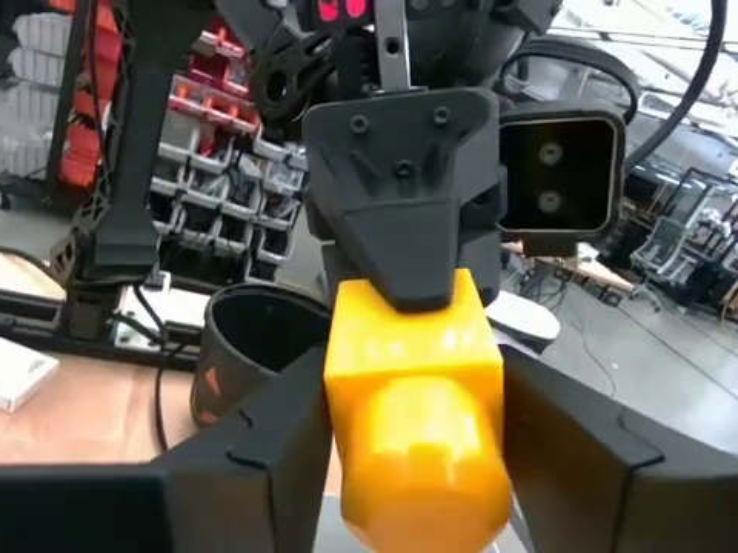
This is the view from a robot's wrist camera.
I'd like the distance from the camera to the point at (695, 143). In metres, please. Number only. 5.344
Estimate depth: the point at (282, 483). In metres, please. Number only. 0.066
Give me the direct distance from the point at (282, 483) to the point at (568, 526). In metres, please. Number only. 0.043
Camera distance of the point at (22, 377) in metres? Number only. 0.456
How much is the distance from the point at (222, 297) to the point at (695, 143) in metres? Number only. 6.236
Give the depth of the point at (568, 526) relative to the camera. In metres, please. Number only. 0.074
Nearer to camera: the point at (222, 297), or the point at (486, 504)? point at (486, 504)
